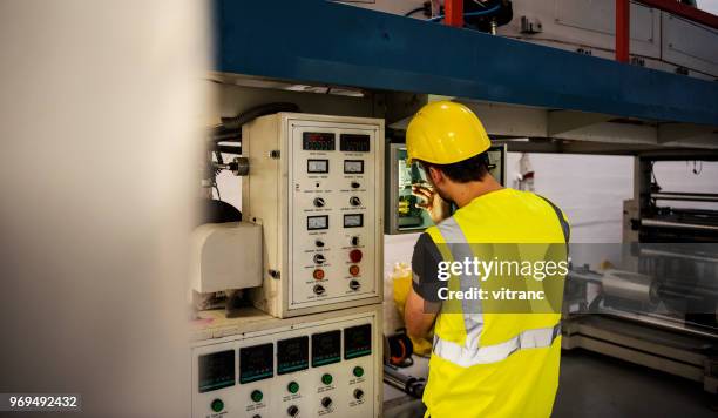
Compute the depth of the metal control cabinet at (x=317, y=209) in camera coordinates.
[A] 119 cm
[B] 258 cm
[B]
Is it the case that the reflective stripe on vest at (x=495, y=349) is closer to the camera than the gray electrical box at (x=413, y=175)?
[A] No
[B] Yes
[B]
i need the depth for the yellow hard hat at (x=445, y=134)
[A] 235 cm
[B] 431 cm
[C] 792 cm
[D] 128 cm
[A]
